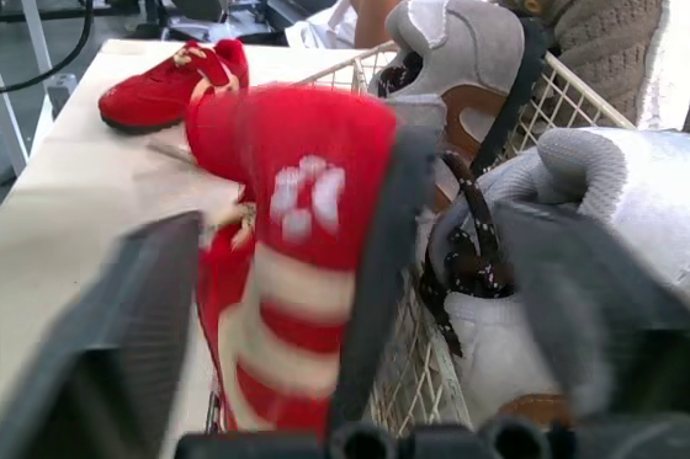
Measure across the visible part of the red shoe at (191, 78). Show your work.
True size ≈ 16.2 cm
Edge pixels: (106, 122), (243, 52)
Size in pixels = √((243 − 106)² + (122 − 52)²) = 154 px
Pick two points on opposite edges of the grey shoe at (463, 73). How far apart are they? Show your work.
True size ≈ 6.8 cm
Edge pixels: (390, 34), (521, 105)
Size in pixels = √((521 − 390)² + (105 − 34)²) = 149 px
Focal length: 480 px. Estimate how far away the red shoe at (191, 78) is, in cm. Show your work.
Depth = focal length × true size / size in pixels = 480 × 16.2 / 154 = 50.5 cm
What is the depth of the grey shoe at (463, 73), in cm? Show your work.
Depth = focal length × true size / size in pixels = 480 × 6.8 / 149 = 21.9 cm
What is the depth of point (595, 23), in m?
0.200
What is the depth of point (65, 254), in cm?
34.3
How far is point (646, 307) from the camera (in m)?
0.067
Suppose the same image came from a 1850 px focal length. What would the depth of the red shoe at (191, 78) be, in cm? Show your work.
Depth = focal length × true size / size in pixels = 1850 × 16.2 / 154 = 194.6 cm
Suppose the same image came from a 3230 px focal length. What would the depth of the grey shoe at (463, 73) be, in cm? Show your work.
Depth = focal length × true size / size in pixels = 3230 × 6.8 / 149 = 147.4 cm
